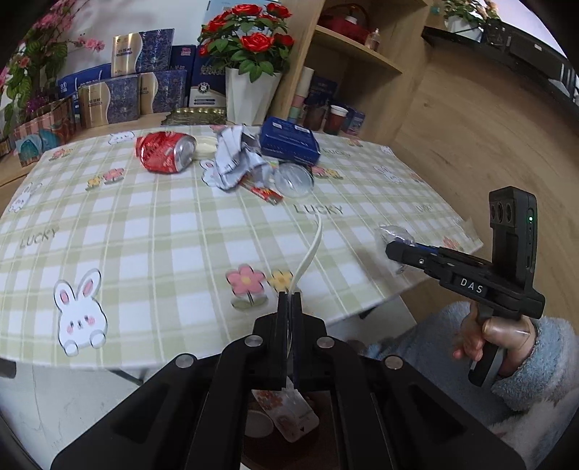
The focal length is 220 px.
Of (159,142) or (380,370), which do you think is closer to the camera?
(380,370)

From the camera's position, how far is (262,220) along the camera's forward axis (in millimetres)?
307

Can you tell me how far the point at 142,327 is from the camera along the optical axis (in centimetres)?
16.5

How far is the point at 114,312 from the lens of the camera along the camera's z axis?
16.2 centimetres

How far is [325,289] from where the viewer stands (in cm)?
25.4

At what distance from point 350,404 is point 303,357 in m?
0.03

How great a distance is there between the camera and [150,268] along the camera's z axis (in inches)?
8.23

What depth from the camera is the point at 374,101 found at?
0.75 meters

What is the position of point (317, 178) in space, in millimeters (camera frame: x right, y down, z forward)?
(60, -126, 434)

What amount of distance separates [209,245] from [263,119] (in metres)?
0.56

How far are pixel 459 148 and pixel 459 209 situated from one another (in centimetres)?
22.8

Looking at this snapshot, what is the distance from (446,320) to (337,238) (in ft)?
0.90

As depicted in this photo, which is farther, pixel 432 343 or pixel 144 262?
pixel 432 343

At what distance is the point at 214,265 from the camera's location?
237 mm

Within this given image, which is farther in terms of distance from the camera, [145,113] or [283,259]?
[145,113]

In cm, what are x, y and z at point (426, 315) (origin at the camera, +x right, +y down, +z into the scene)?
(60.2, 32.6, 79.5)

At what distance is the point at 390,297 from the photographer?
26.9cm
